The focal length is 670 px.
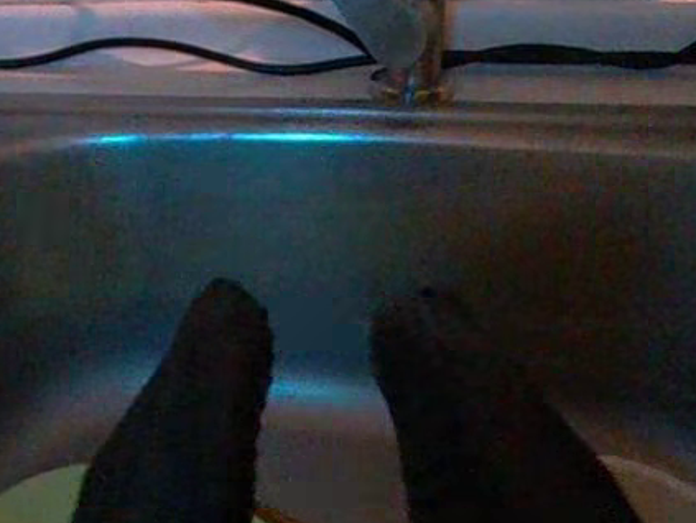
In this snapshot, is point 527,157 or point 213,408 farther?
point 527,157

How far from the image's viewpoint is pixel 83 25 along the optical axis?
37.7 cm

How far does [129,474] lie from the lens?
0.200 feet

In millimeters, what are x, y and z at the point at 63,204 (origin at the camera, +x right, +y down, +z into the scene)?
(-145, -29, 320)

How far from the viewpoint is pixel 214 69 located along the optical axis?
1.196 ft

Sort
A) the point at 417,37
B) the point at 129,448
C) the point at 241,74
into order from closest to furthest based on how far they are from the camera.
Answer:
the point at 129,448
the point at 417,37
the point at 241,74

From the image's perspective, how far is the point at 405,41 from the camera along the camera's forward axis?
0.968ft

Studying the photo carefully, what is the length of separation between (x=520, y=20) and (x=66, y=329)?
0.302 meters

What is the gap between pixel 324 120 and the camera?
1.025 ft

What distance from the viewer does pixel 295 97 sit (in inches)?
12.96

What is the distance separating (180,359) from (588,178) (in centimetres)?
26.4

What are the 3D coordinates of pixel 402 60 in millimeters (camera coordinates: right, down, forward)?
(24, -92, 303)

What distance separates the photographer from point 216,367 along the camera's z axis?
0.247ft

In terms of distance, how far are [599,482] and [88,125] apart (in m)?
0.308

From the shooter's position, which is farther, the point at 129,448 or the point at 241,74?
the point at 241,74

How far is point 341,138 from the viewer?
1.014 ft

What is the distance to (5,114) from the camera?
32.0 cm

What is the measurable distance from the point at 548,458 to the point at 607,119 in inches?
10.78

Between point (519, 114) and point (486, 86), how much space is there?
0.106 ft

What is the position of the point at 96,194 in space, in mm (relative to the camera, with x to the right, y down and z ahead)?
(-128, -34, 322)

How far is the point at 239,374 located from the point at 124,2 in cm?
36.2

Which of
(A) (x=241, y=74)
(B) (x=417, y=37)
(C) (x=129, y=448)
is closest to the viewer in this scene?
(C) (x=129, y=448)

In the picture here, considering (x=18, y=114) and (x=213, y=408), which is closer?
(x=213, y=408)
